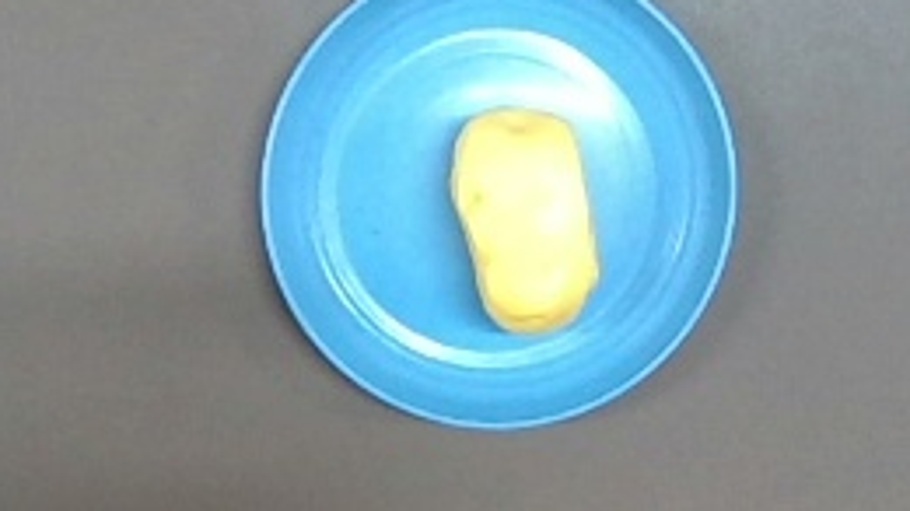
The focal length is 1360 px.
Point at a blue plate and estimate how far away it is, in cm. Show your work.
Location: (474, 33)
Endpoints: (330, 358), (667, 22)
Size in the image = √((667 − 330)² + (358 − 22)²) = 476 px
Physical size ≈ 19.8 cm
Depth = focal length × physical size ÷ size in the image = 1360 × 19.8 ÷ 476 = 56.6 cm
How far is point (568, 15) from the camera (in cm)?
56.0
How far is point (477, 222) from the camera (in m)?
0.544
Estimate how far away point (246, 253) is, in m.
0.597
